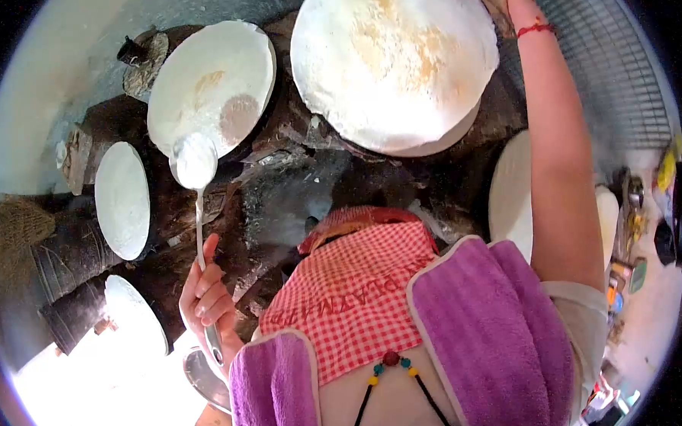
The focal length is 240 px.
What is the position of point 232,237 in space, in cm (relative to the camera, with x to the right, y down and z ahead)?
(-61.5, 13.9, 123.1)

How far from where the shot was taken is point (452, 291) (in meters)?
0.194

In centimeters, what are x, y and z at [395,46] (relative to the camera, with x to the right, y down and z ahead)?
(9.4, -28.0, 31.3)

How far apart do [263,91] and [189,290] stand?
1.300ft

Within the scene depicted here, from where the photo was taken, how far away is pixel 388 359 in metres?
0.165

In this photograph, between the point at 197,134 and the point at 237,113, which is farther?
the point at 237,113

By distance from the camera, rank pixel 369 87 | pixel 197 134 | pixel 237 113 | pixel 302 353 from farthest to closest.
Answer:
pixel 237 113
pixel 369 87
pixel 197 134
pixel 302 353

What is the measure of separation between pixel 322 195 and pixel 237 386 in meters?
1.179

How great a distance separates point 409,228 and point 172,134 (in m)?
0.555

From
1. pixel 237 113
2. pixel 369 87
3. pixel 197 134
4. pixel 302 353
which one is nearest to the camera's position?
pixel 302 353

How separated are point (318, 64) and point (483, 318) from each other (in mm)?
473

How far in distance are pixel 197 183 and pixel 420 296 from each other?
1.197 feet

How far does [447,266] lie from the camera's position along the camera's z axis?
0.219 metres

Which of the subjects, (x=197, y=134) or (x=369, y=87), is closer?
(x=197, y=134)

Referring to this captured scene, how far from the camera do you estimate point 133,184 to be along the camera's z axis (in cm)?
45.9

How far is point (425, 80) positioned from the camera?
336mm

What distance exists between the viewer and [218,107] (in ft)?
1.394

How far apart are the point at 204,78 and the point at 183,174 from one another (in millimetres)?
265

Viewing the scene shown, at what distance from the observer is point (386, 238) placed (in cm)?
30.9

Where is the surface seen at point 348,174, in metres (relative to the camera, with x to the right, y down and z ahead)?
(0.044, -0.213, 1.289)

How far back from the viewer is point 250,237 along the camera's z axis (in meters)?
1.332

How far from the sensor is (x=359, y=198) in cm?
132.1
